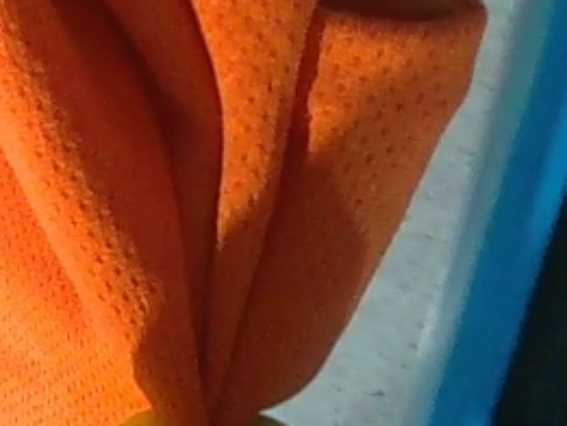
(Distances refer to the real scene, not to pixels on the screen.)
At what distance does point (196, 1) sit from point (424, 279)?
335 millimetres

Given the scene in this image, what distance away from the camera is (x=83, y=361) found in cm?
10.2

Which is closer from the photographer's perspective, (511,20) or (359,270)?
(359,270)

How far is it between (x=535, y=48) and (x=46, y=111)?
1.107 feet

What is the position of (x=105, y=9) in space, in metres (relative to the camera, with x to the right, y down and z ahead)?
(-0.019, -0.022, 0.090)

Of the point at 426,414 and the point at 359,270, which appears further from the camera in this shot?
the point at 426,414

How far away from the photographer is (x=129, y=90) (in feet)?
0.294

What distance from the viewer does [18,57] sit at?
0.084 meters

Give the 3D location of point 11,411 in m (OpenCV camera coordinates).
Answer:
(-0.037, 0.027, 0.115)

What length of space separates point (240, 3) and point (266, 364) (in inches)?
1.45

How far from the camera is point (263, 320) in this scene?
89mm

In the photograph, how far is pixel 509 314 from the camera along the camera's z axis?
0.456 m

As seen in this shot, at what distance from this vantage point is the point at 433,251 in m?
0.402

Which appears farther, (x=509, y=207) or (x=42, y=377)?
(x=509, y=207)

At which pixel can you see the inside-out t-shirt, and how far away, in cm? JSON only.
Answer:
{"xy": [44, 53], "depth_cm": 8.4}

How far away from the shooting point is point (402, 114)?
8.5cm

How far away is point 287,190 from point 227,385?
0.069ft

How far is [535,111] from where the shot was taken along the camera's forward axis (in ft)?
1.327
